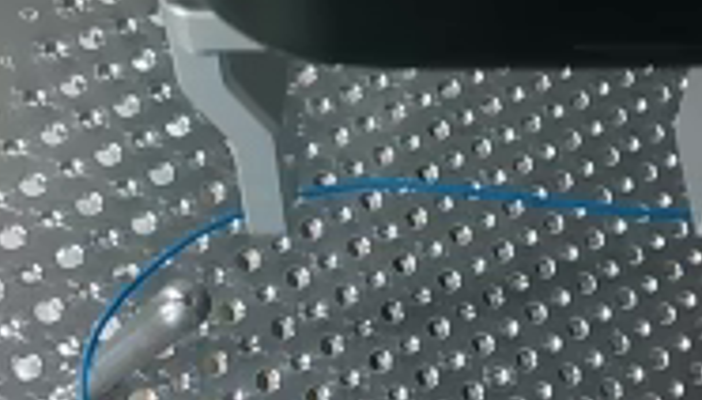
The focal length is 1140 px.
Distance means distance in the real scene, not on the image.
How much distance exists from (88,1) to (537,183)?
0.20 m

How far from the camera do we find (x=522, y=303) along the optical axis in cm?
46.2

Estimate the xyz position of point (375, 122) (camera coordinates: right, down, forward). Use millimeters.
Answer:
(10, -31, 459)

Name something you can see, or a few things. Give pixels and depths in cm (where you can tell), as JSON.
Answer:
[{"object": "cable", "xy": [481, 194]}, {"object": "metal post", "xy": [156, 318], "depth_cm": 25.9}]

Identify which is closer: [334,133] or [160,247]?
[160,247]

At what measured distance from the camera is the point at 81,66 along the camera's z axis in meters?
0.42

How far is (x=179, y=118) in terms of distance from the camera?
431 mm

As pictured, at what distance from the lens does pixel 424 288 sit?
0.45 meters

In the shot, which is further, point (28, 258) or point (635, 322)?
point (635, 322)

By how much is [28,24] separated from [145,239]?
89 millimetres

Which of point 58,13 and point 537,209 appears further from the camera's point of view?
point 537,209

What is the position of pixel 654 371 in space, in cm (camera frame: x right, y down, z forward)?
(12.7, 7.2, 47.6)

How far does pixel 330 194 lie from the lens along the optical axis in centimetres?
44.3

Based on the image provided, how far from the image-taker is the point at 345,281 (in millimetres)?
437

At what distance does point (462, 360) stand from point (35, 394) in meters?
0.16

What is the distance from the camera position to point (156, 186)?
42.1 cm

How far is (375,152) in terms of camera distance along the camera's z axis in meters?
0.46

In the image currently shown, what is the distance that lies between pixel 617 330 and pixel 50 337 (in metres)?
0.23
